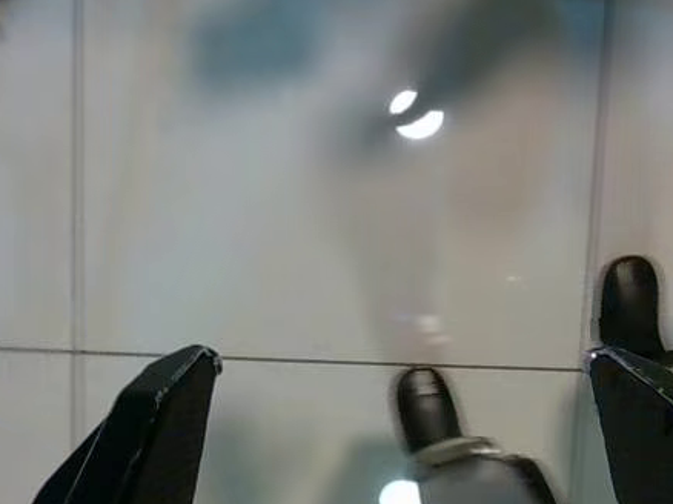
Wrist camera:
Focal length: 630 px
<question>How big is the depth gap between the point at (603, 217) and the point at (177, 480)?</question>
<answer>23.8 inches</answer>
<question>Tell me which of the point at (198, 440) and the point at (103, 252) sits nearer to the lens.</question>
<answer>the point at (198, 440)</answer>
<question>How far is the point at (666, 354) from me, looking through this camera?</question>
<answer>25.6 inches</answer>
